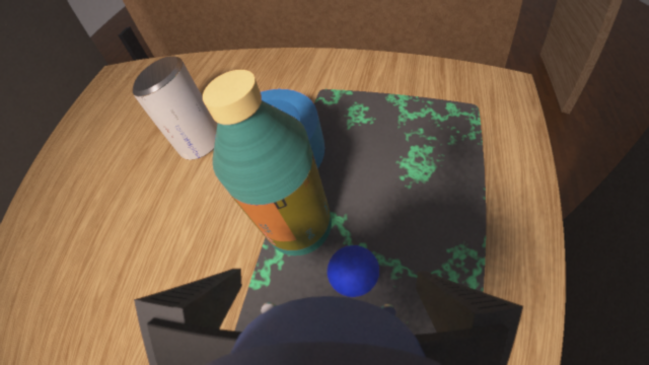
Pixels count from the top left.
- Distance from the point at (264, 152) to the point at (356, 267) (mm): 112
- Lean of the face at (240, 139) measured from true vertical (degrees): 30
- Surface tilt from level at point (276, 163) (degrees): 60
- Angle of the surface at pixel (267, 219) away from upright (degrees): 0
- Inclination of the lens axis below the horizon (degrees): 57
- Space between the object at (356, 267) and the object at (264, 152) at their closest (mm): 23
